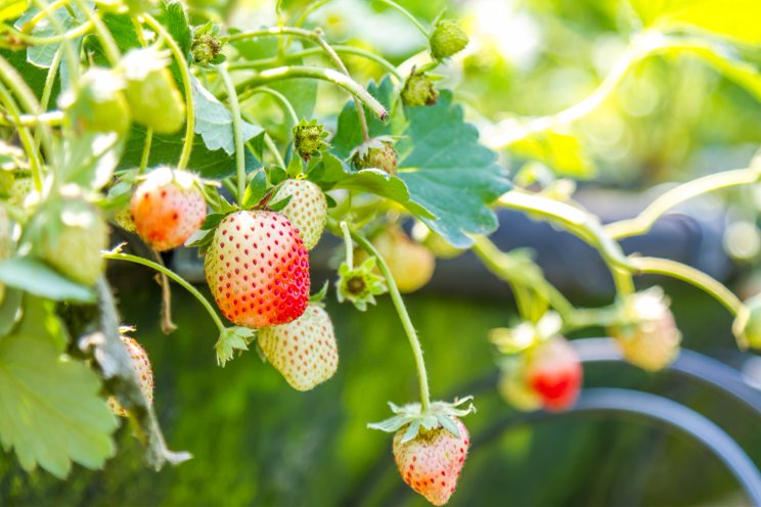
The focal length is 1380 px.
Question: Need the farther of the ripe red strawberry at pixel column 258, row 269 and the green unripe strawberry at pixel column 74, row 239 from the camera. Answer in a sentence.
Answer: The ripe red strawberry is farther.

Question: Do you know how wide the green unripe strawberry at pixel column 74, row 239 is, in metres? Answer in a sentence.
Answer: It's about 0.020 m across.

Question: Looking at this picture, how long is the curved stem at pixel column 399, row 311, in metres? Tell me briefly.
Answer: 0.067 m end to end.

Question: Give your best guess for how wide the ripe red strawberry at pixel column 258, row 269 is. [metres] Answer in a sentence.
Answer: I'd estimate 0.030 m.

